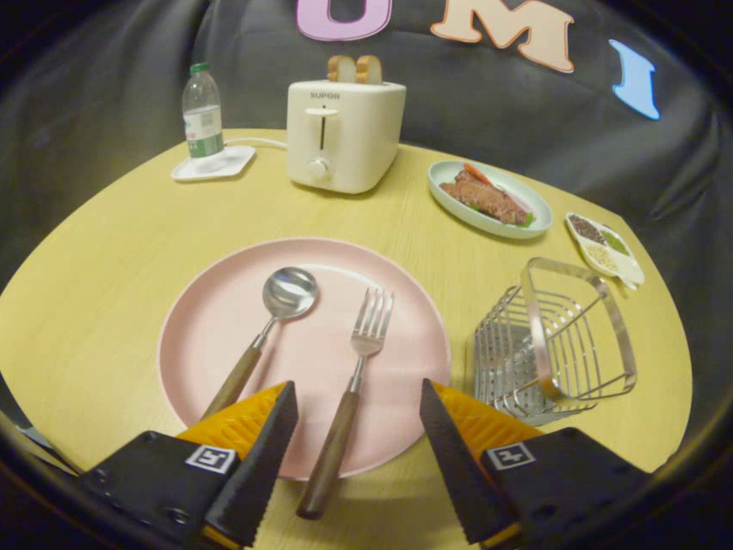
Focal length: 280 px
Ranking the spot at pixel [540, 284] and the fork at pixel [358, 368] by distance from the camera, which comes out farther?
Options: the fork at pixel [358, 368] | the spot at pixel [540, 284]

the spot at pixel [540, 284]

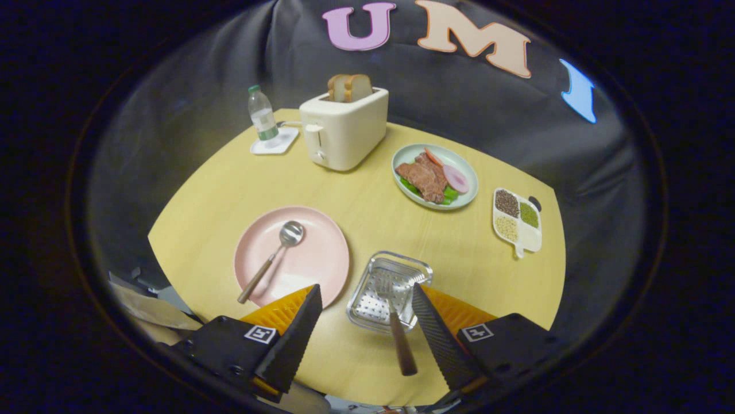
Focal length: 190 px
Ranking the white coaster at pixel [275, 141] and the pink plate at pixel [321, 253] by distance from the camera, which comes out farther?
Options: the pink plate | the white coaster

the white coaster

